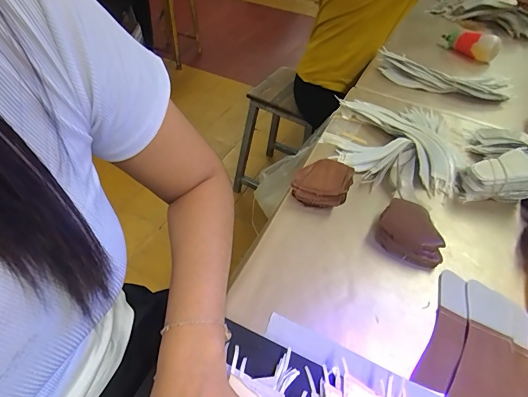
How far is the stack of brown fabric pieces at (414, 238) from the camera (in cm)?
49.4
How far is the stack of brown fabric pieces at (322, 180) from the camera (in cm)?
54.7
